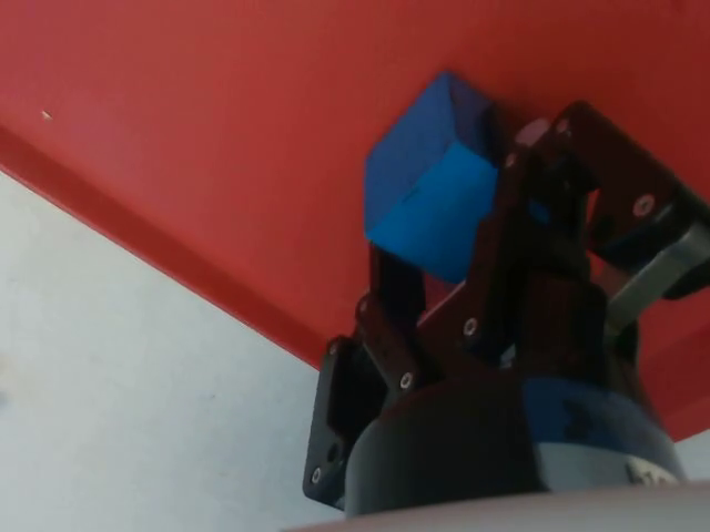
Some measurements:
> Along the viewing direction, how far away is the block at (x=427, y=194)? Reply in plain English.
The range from the camera to the block at (x=427, y=194) is 22.2 centimeters.
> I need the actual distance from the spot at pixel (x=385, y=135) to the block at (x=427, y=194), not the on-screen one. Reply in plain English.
The spot at pixel (x=385, y=135) and the block at (x=427, y=194) are 5.5 centimeters apart.
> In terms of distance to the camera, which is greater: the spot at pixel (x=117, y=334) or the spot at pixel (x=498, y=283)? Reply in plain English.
Comparing how far the spot at pixel (x=117, y=334) and the spot at pixel (x=498, y=283) are from the camera, the farther is the spot at pixel (x=117, y=334).
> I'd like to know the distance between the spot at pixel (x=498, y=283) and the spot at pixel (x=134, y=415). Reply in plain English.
A straight line from the spot at pixel (x=498, y=283) to the spot at pixel (x=134, y=415) would be 29.8 centimeters long.
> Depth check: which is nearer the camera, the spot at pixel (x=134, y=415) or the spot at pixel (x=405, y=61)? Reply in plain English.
Looking at the spot at pixel (x=134, y=415) and the spot at pixel (x=405, y=61), what sits nearer the lens is the spot at pixel (x=405, y=61).
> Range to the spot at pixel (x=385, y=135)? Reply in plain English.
The depth of the spot at pixel (x=385, y=135) is 26.7 centimeters.
